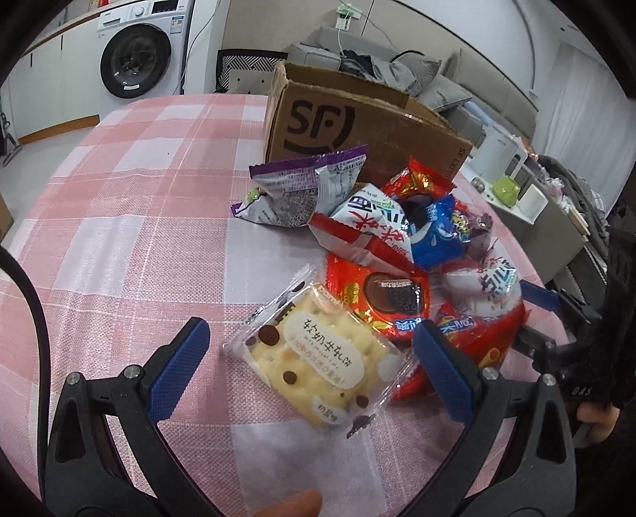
**Question:** Ranking the point at column 413, row 396 and the point at column 169, row 81 by distance from the camera, which comes out farther?
**Answer:** The point at column 169, row 81

**Question:** What is the distance between the camera and the point at column 410, row 384 in metres?
**Answer:** 0.130 m

**Question:** Measure how far the point at column 336, row 306 and the point at column 413, row 396 are from each other. [metres]
**Answer:** 0.083 m

**Question:** If you measured from the camera, would the point at column 336, row 306 or the point at column 122, row 174 be closer?
**Answer:** The point at column 336, row 306

